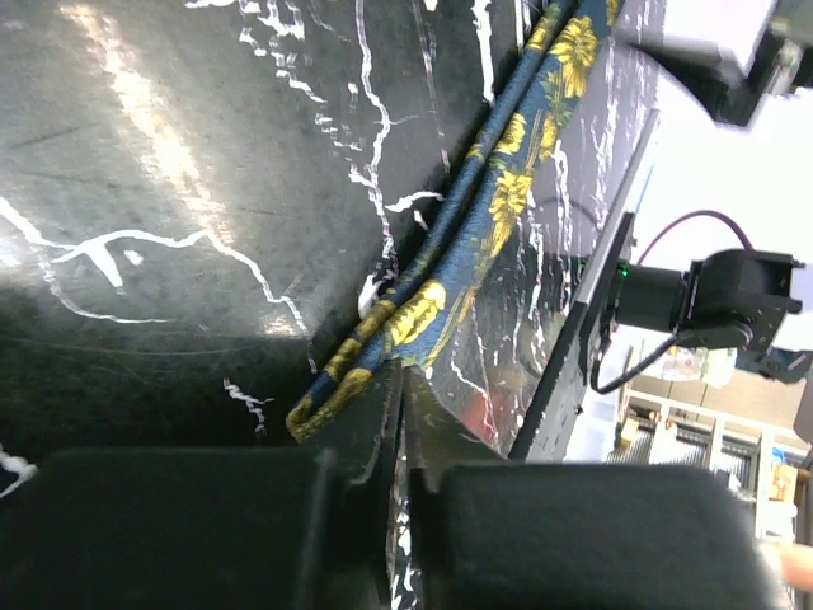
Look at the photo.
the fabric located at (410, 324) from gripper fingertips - 1.7 cm
